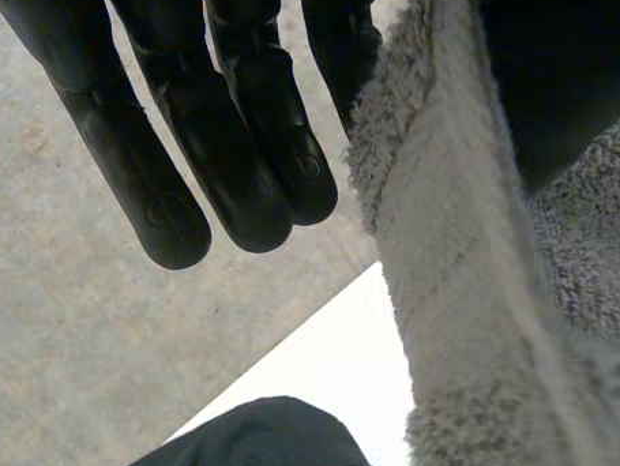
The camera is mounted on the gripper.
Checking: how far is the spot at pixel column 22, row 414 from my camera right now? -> 67.3 centimeters
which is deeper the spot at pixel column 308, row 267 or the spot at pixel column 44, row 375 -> the spot at pixel column 308, row 267
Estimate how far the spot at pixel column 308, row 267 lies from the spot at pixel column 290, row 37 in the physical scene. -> 32.5 centimeters
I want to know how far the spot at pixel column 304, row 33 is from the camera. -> 75.2 centimeters
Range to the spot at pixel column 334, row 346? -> 67.4 centimeters
